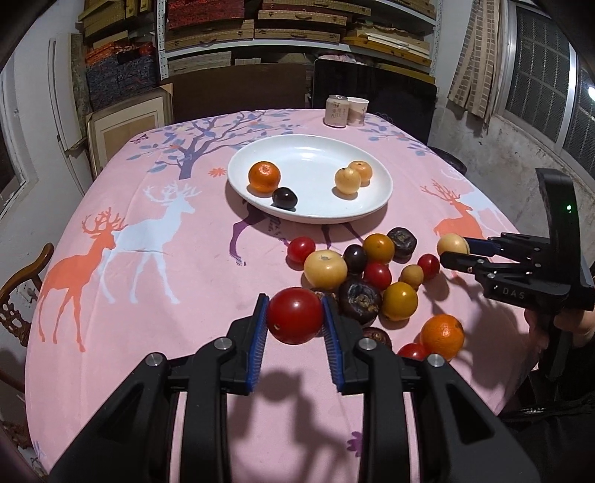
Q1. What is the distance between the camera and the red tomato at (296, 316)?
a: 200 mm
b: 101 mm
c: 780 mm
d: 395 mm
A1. b

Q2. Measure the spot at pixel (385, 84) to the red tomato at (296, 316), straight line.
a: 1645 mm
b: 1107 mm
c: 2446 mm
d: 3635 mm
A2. a

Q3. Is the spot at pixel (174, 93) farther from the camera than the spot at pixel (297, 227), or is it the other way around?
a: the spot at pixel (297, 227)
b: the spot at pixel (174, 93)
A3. b

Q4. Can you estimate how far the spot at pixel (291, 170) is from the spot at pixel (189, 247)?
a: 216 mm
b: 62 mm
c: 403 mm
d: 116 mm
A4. a

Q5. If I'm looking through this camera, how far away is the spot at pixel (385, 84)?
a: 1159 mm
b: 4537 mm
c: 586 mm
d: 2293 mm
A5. a

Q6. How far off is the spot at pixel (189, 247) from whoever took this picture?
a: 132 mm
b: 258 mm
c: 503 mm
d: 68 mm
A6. b

